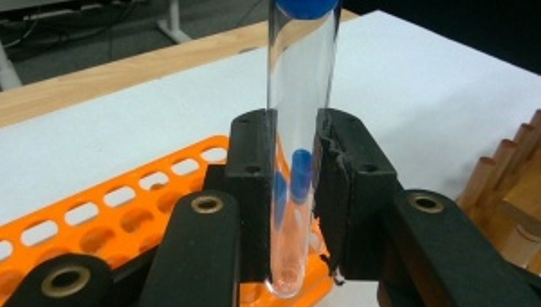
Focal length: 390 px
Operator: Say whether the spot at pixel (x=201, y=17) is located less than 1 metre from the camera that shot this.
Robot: no
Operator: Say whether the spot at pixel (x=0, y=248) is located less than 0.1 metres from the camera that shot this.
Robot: no
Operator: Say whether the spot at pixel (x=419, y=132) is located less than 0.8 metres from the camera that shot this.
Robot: yes
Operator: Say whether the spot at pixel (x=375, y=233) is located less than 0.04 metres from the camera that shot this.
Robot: no
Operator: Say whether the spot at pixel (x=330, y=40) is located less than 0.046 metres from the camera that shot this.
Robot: no
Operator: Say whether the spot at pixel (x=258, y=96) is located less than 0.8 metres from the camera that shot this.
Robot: yes
